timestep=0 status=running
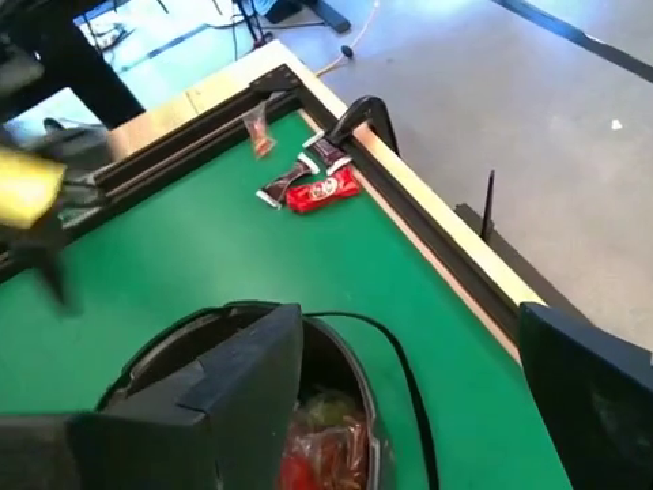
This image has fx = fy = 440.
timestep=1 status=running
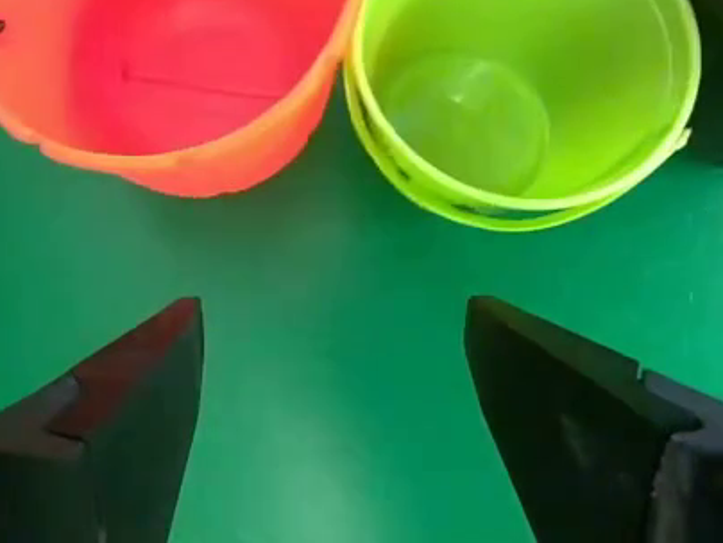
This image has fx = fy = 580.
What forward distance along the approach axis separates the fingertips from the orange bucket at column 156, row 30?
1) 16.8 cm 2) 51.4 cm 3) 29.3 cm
3)
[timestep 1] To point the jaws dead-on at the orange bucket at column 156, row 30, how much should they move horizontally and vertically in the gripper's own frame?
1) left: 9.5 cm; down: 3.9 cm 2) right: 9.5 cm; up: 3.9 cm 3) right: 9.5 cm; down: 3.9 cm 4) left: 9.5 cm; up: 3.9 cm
4)
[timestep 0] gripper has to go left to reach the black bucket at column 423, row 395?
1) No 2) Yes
1)
